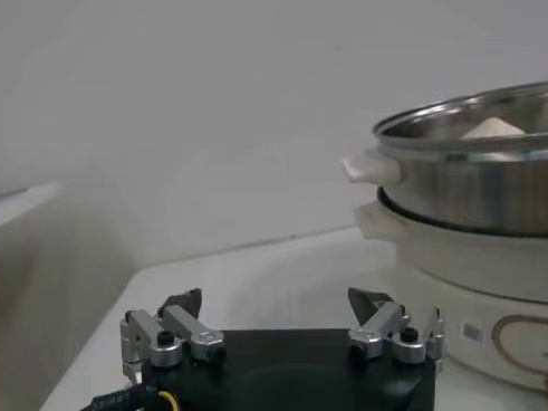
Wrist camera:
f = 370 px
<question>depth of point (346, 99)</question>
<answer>about 64.5cm</answer>
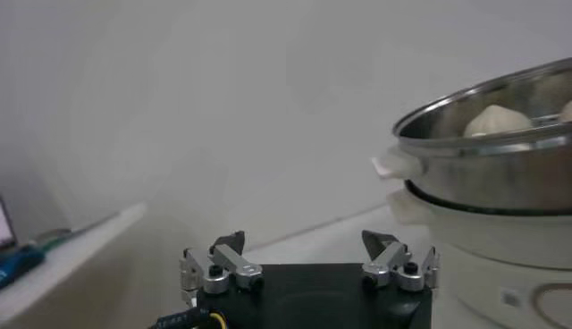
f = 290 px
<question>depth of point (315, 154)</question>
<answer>about 65.6cm</answer>
